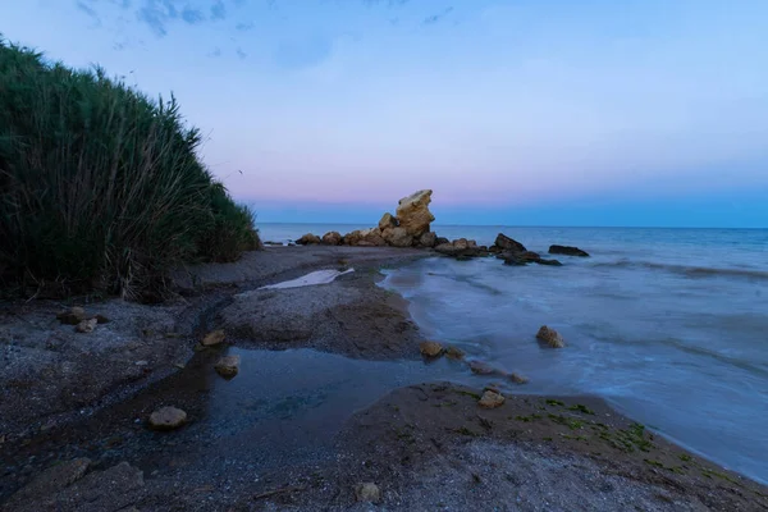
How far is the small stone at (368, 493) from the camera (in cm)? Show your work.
Endpoints: (355, 492), (380, 492)
Actual size: about 16.1 cm
Size in pixels = 380 - 355 = 25 px
Focal length: about 380 px
Depth = focal length * actual size / size in pixels = 380 * 16.1 / 25 = 244.7 cm
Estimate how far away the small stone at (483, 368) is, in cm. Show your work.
Endpoints: (468, 364), (495, 371)
Actual size: about 36.3 cm
Size in pixels = sqrt((495 - 468)^2 + (371 - 364)^2) = 28 px
Depth = focal length * actual size / size in pixels = 380 * 36.3 / 28 = 492.6 cm
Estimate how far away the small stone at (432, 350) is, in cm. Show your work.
Endpoints: (419, 348), (443, 348)
Actual size: about 35.9 cm
Size in pixels = 443 - 419 = 24 px
Depth = focal length * actual size / size in pixels = 380 * 35.9 / 24 = 568.4 cm
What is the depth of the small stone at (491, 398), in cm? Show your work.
Endpoints: (479, 399), (505, 399)
Actual size: about 26.9 cm
Size in pixels = 505 - 479 = 26 px
Depth = focal length * actual size / size in pixels = 380 * 26.9 / 26 = 393.2 cm
